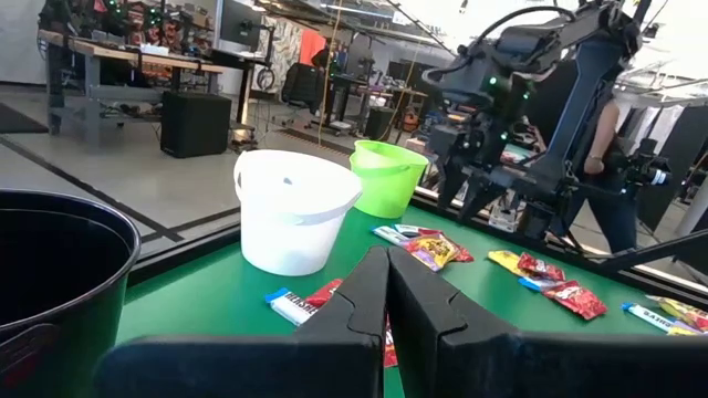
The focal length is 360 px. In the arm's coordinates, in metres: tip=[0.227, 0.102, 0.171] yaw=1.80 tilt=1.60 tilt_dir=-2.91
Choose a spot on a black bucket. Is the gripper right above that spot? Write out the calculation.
Black bucket: pixel (70, 241)
Spot straight below the gripper: below the image
Offset right in the image ≈ -0.193 m
Offset up in the image ≈ 0.126 m
Image right, in the arm's axes = (cos(yaw), sin(yaw)) = (cos(1.80), sin(1.80)) = (-0.227, 0.974)
Image up, in the arm's axes = (-sin(yaw), cos(yaw)) = (-0.974, -0.227)
Move = offset right · image right + offset up · image up = -0.193 · (-0.227, 0.974) + 0.126 · (-0.974, -0.227) = (-0.079, -0.217) m
Target = tip + move = (0.227, 0.102) + (-0.079, -0.217) = (0.148, -0.115) m
Length of the move = √((-0.079)² + (-0.217)²) = 0.231 m
Lined up (within 0.02 m)? 0.231 ≥ 0.02, so no
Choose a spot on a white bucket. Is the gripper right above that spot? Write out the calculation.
White bucket: pixel (289, 216)
Spot straight below the gripper: below the image
Offset right in the image ≈ -0.063 m
Offset up in the image ≈ 0.255 m
Image right, in the arm's axes = (cos(yaw), sin(yaw)) = (cos(1.80), sin(1.80)) = (-0.227, 0.974)
Image up, in the arm's axes = (-sin(yaw), cos(yaw)) = (-0.974, -0.227)
Move = offset right · image right + offset up · image up = -0.063 · (-0.227, 0.974) + 0.255 · (-0.974, -0.227) = (-0.234, -0.119) m
Target = tip + move = (0.227, 0.102) + (-0.234, -0.119) = (-0.007, -0.017) m
Length of the move = √((-0.234)² + (-0.119)²) = 0.263 m
Lined up (within 0.02 m)? 0.263 ≥ 0.02, so no
